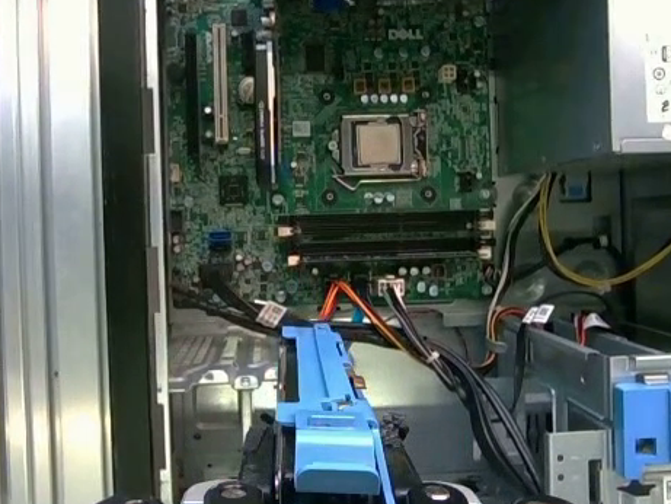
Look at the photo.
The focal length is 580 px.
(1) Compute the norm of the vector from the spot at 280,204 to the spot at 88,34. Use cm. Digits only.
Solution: 19.8
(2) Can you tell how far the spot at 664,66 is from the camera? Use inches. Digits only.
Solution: 12.1
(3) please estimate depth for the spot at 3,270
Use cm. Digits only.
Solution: 42.1
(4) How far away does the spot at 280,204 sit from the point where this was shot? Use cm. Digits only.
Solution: 42.5
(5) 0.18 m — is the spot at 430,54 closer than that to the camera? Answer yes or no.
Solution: no
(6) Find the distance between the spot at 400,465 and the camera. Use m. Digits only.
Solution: 0.133
